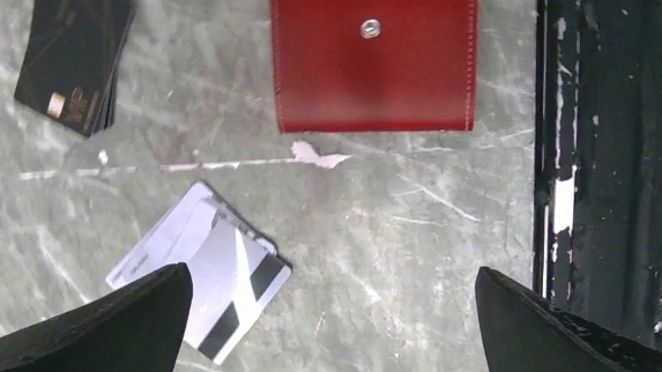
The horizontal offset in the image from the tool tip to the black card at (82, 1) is fifteen centimetres left.
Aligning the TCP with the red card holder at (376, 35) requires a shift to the right.
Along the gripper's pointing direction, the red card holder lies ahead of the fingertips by fifteen centimetres.
